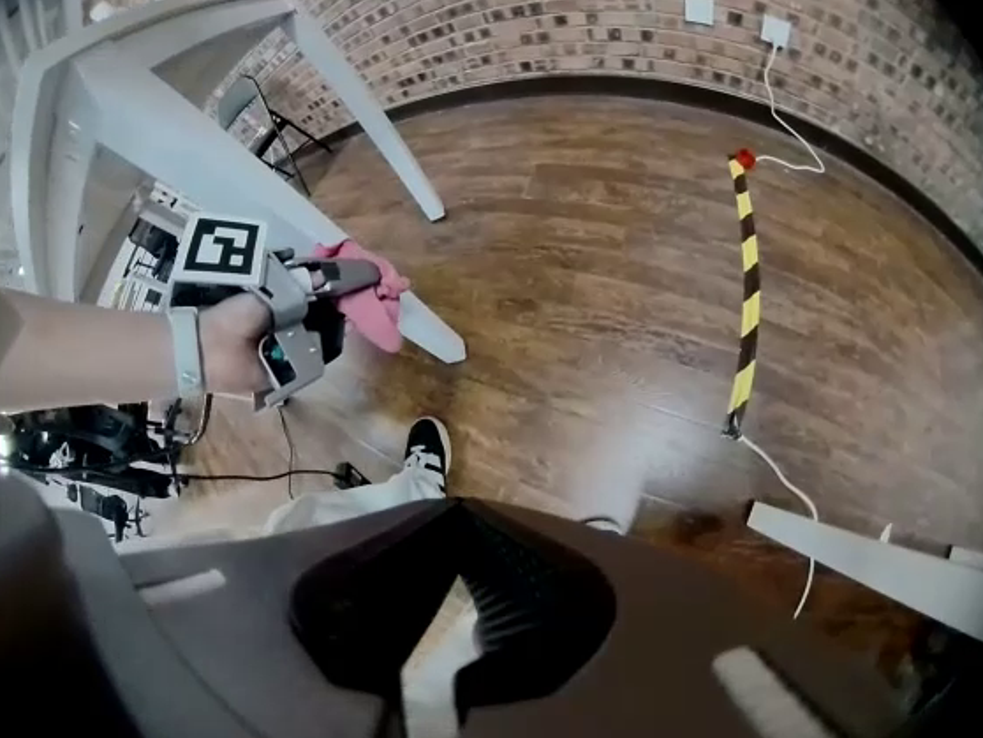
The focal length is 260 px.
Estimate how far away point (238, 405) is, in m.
1.058
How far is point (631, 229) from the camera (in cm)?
56.4
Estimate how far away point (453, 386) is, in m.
0.651
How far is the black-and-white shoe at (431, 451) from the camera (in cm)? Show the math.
Actual span ≈ 10.3 cm
Opposite edges: (405, 447), (450, 455)
Span in the image = √((450 − 405)² + (455 − 447)²) = 46 px
Distance from the camera = focal length × actual span ÷ span in the image = 260 × 10.3 ÷ 46 = 58.2 cm
